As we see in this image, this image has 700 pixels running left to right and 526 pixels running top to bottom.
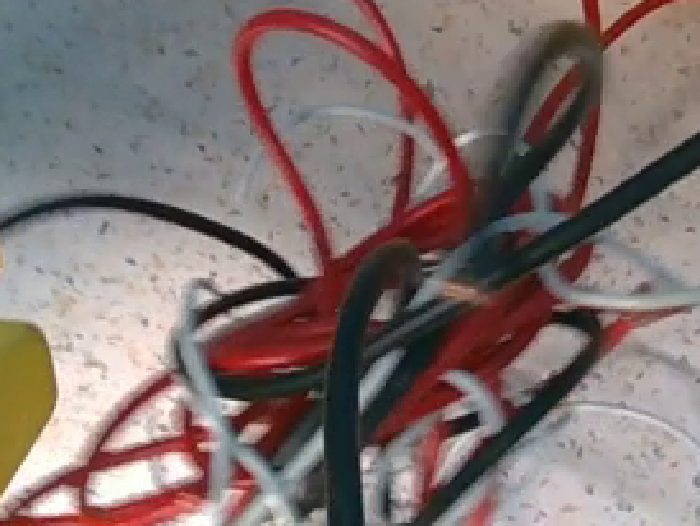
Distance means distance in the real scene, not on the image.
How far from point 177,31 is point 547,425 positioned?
0.471 ft

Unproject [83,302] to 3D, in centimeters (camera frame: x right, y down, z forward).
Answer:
(-7.4, 1.1, 27.7)

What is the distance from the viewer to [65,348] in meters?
0.28

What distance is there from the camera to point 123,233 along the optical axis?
0.902 feet

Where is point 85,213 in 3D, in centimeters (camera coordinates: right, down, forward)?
(-7.4, -1.4, 27.8)

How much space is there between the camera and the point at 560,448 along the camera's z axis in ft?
0.80

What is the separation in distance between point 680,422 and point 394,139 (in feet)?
0.32

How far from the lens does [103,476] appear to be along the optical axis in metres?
0.27

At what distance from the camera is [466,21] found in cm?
25.3

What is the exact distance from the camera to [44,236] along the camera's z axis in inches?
11.07

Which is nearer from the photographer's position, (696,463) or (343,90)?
(696,463)

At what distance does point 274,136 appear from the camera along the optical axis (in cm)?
26.1

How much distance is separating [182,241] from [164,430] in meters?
0.05

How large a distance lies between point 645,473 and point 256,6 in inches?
6.11

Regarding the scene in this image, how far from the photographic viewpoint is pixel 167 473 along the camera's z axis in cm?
26.8

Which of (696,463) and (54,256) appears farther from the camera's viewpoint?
(54,256)
